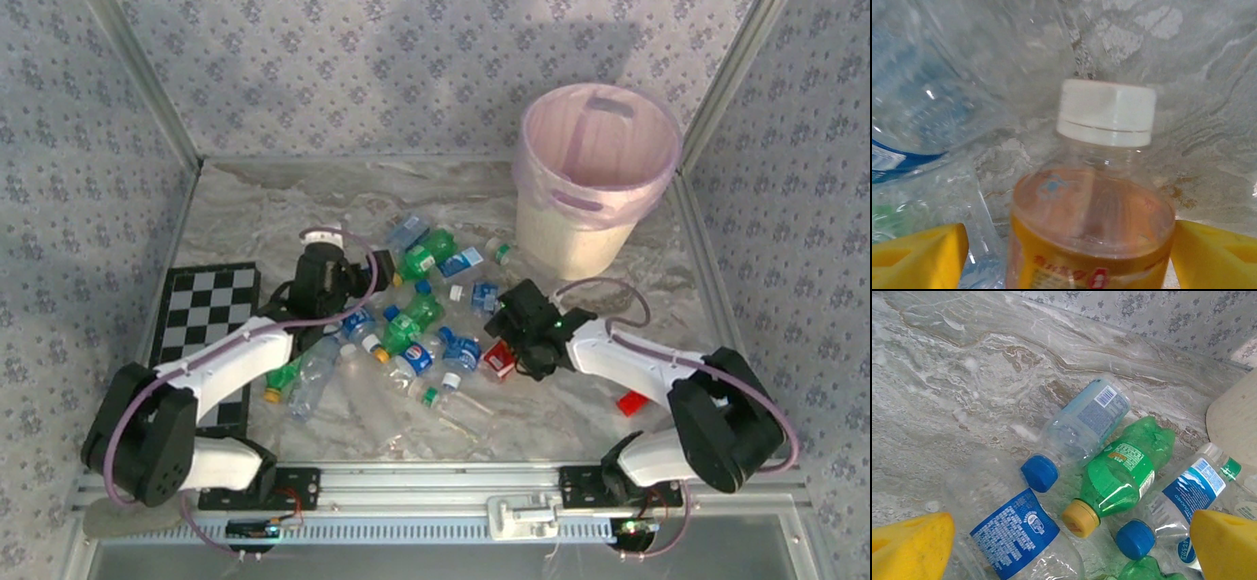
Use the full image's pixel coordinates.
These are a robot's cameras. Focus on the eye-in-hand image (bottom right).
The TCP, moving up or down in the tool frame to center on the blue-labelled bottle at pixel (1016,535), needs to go six centimetres down.
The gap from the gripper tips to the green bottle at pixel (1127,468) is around thirteen centimetres.
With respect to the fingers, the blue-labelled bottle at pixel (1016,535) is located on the left.
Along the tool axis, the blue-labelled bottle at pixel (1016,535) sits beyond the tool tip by five centimetres.
